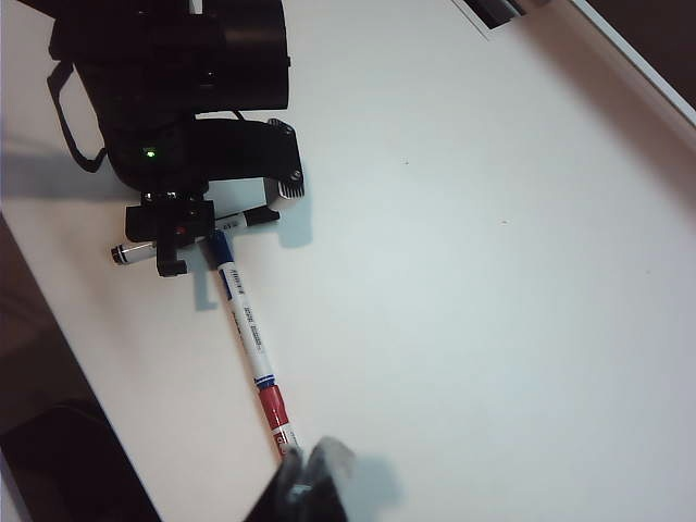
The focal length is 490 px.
**Question:** Pixel (190, 484) closer than pixel (496, 409)?
**Answer:** Yes

**Question:** At what distance from the camera does pixel (294, 62) appear in cm?
**Answer:** ~54.4 centimetres

**Question:** is pixel (661, 274) further away than 20 centimetres from cam
**Answer:** Yes

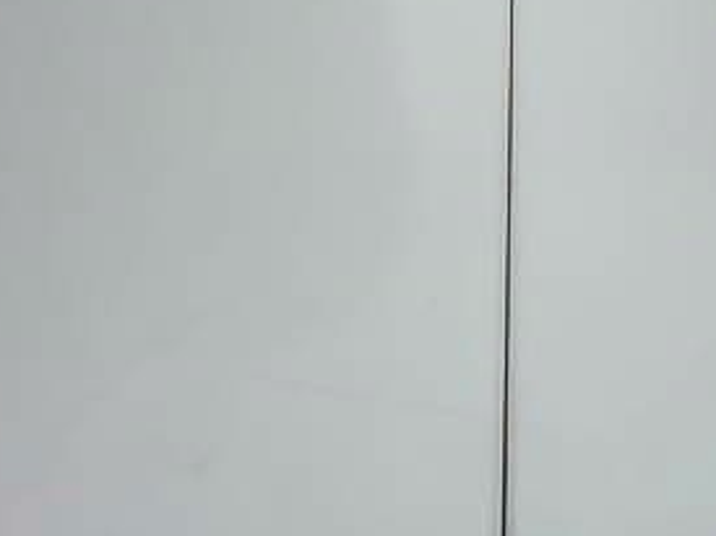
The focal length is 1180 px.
**Question:** Pixel (399, 519) closer than pixel (76, 68)?
**Answer:** Yes

**Question:** At what distance from the camera does pixel (300, 443) appear in cm?
**Answer:** ~26.3 centimetres

**Question:** is pixel (607, 63) further away than 70 centimetres from cam
**Answer:** No

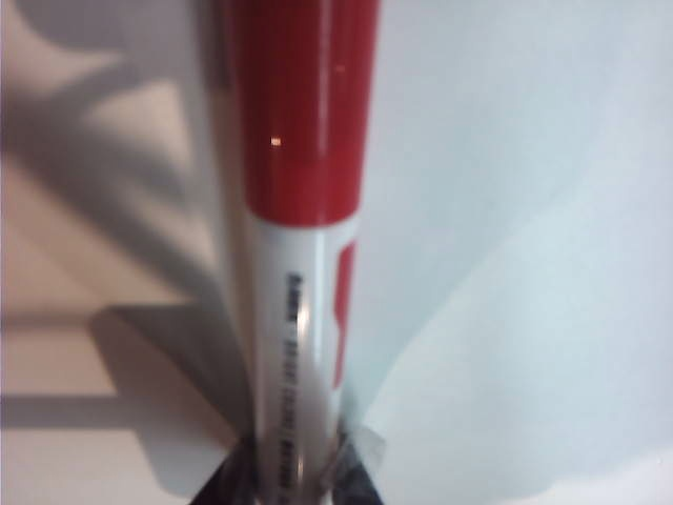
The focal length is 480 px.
**Question:** Pixel (373, 38) closer than pixel (84, 382)?
**Answer:** Yes

**Question:** At what distance from the camera does pixel (74, 465) appear in cm?
**Answer:** ~11.4 centimetres

**Question:** is pixel (398, 354) further away than 14 centimetres from cam
**Answer:** No

